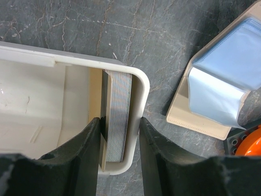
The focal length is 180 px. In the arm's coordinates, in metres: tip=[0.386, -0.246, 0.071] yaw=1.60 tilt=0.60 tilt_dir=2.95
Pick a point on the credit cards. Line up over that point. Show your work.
Credit cards: at (118, 114)
Spot straight below the gripper: (119, 120)
Offset right in the image ≈ -0.005 m
Offset up in the image ≈ 0.013 m
Image right, in the arm's axes = (cos(yaw), sin(yaw)) = (cos(1.60), sin(1.60)) = (-0.029, 1.000)
Image up, in the arm's axes = (-sin(yaw), cos(yaw)) = (-1.000, -0.029)
Move = offset right × image right + offset up × image up = -0.005 × (-0.029, 1.000) + 0.013 × (-1.000, -0.029) = (-0.013, -0.005) m
Goal = tip + move = (0.386, -0.246) + (-0.013, -0.005) = (0.373, -0.251) m
Length of the move = √((-0.013)² + (-0.005)²) = 0.014 m
Lined up before the move (within 0.02 m)? 0.014 < 0.02, so yes
